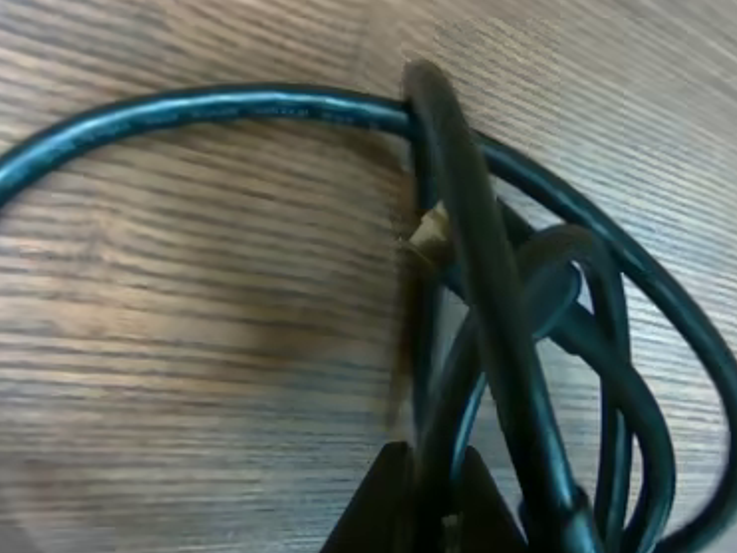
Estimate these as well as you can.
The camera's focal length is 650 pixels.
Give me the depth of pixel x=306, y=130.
12.1 cm
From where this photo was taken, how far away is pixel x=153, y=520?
12.7 cm
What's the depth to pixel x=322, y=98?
11.5 cm
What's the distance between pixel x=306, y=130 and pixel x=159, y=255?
3.4 cm
